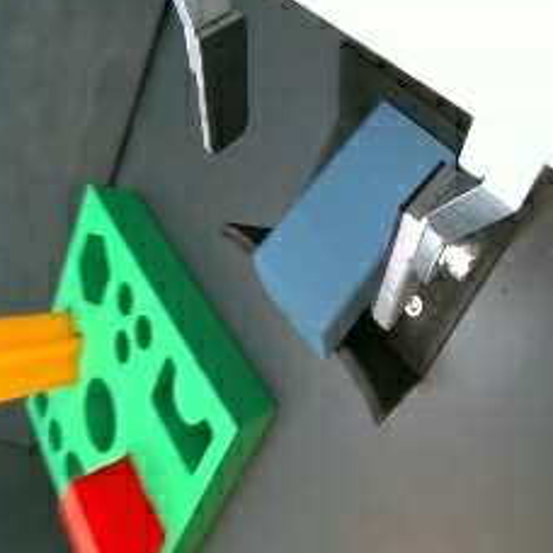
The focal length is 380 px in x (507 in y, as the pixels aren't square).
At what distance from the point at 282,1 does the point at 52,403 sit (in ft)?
1.225

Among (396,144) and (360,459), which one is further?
(360,459)

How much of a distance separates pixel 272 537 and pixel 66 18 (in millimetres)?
387

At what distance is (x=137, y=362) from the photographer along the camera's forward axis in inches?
12.43

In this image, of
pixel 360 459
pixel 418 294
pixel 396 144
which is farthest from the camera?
pixel 360 459

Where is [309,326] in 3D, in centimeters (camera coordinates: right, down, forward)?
(1.5, 1.8, 17.9)

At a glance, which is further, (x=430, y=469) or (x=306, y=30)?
(x=306, y=30)

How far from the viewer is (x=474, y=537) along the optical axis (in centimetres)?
21.9

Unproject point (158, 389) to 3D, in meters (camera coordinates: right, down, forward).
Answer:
(-0.096, 0.070, 0.310)

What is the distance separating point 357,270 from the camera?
180mm

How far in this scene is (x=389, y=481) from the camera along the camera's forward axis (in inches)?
9.75

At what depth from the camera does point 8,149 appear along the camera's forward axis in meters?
0.380

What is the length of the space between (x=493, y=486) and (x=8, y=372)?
36.8 cm

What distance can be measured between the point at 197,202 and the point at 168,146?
0.058 m

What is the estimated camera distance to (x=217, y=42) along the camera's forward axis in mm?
142

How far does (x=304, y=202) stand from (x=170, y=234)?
20.1 cm

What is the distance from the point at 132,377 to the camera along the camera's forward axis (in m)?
0.320

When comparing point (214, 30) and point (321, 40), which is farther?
point (321, 40)

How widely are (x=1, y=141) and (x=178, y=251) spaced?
7.96 inches

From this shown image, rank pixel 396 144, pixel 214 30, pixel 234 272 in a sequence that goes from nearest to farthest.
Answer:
pixel 214 30
pixel 396 144
pixel 234 272

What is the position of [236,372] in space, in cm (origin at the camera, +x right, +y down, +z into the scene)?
(-3.1, 5.6, 29.5)

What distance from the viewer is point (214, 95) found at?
0.154 meters

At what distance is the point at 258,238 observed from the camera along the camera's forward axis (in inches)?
9.25
